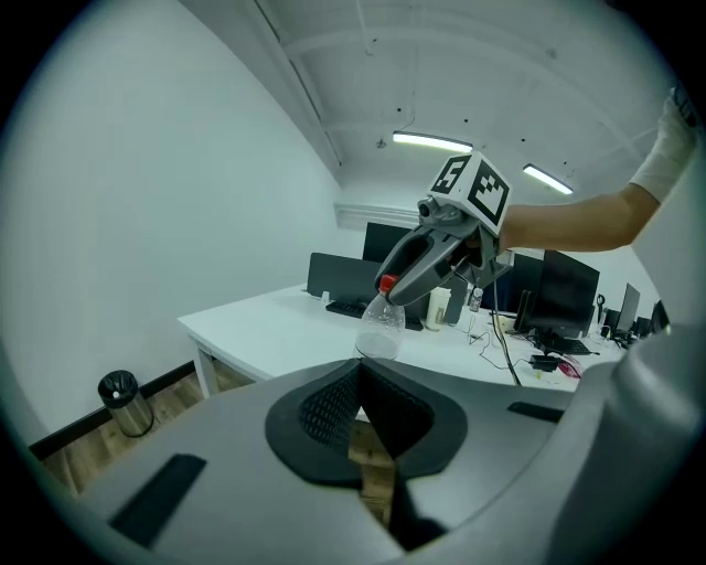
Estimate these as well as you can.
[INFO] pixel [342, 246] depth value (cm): 371.5
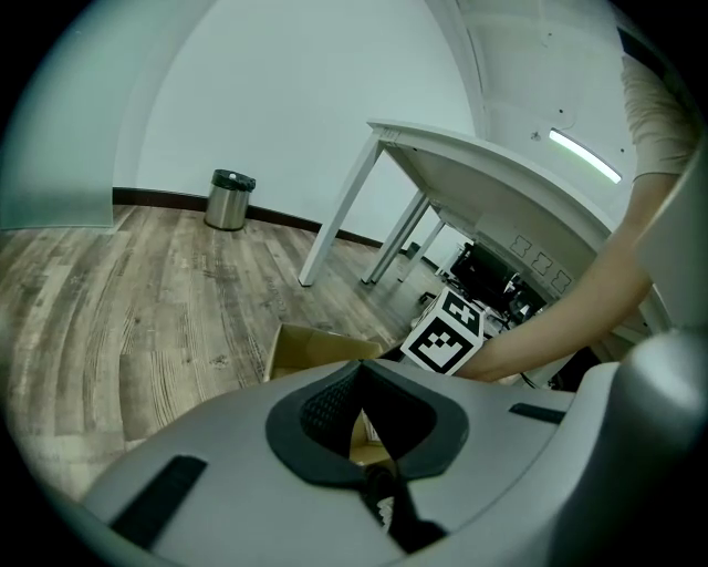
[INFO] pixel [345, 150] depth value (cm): 111.3
